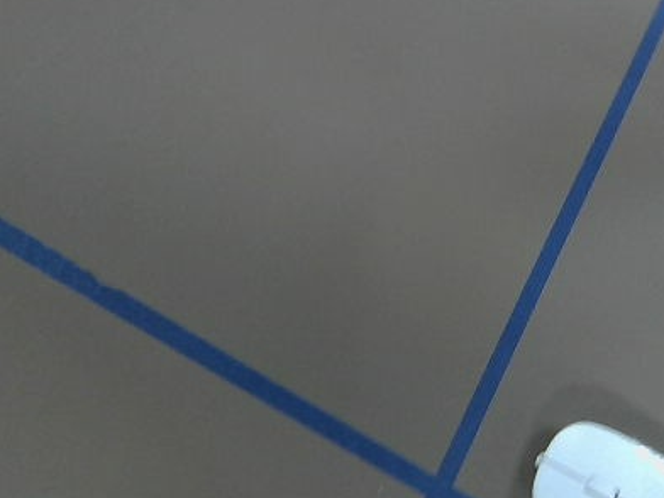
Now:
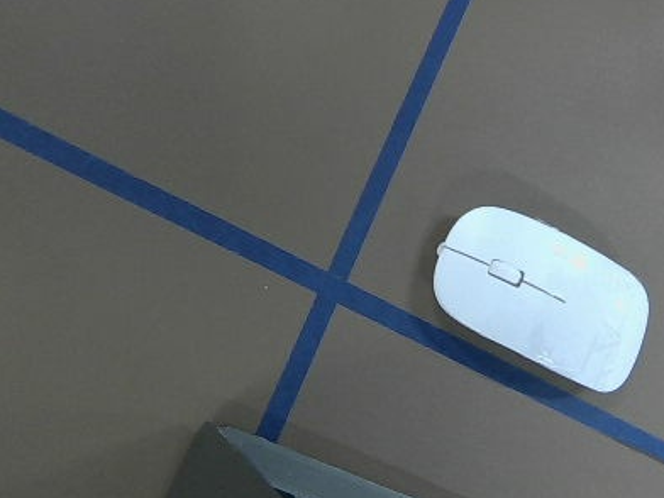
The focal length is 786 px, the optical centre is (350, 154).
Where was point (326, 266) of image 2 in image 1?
[434, 470]
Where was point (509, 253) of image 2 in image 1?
[604, 471]
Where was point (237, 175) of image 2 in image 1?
[361, 382]
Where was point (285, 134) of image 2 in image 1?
[405, 345]
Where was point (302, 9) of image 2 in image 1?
[425, 230]
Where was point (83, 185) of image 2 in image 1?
[230, 387]
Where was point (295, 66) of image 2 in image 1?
[417, 283]
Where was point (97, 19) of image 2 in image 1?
[253, 238]
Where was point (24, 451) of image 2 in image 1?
out of view
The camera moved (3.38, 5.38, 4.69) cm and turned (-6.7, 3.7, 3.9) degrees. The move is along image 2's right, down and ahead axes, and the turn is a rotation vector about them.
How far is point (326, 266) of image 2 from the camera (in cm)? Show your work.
In image 1: (434, 470)
Lens distortion: small
Corrected for the turn = (434, 470) rotated by (6.7, -3.7, -3.9) degrees = (398, 362)
Disparity in y = 362 − 266 = 96 px
Pixels from centre = 362 − 154 = 208 px
Depth = (focal length × move down − pixels from centre × move ahead) ÷ disparity = (786 × 5.38 − 208 × 4.69) ÷ 96 = (4228.68 − 975.52) ÷ 96 = 3253.16 ÷ 96 = 33.9 cm
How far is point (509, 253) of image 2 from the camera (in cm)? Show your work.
In image 1: (604, 471)
Lens distortion: small
Corrected for the turn = (604, 471) rotated by (6.7, -3.7, -3.9) degrees = (557, 349)
Disparity in y = 349 − 253 = 96 px
Pixels from centre = 349 − 154 = 195 px
Depth = (focal length × move down − pixels from centre × move ahead) ÷ disparity = (786 × 5.38 − 195 × 4.69) ÷ 96 = (4228.68 − 914.55) ÷ 96 = 3314.13 ÷ 96 = 34.5 cm
